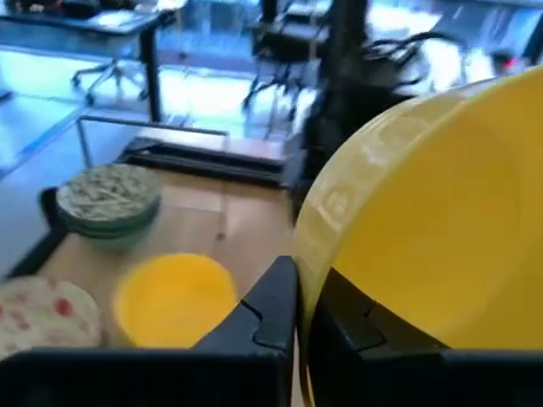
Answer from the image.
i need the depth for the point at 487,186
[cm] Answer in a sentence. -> It's 13.2cm away.
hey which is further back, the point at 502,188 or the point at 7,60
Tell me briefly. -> The point at 7,60.
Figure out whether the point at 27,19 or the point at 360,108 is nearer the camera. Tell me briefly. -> Closer: the point at 360,108
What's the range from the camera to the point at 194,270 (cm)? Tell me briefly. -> Around 41.7cm.
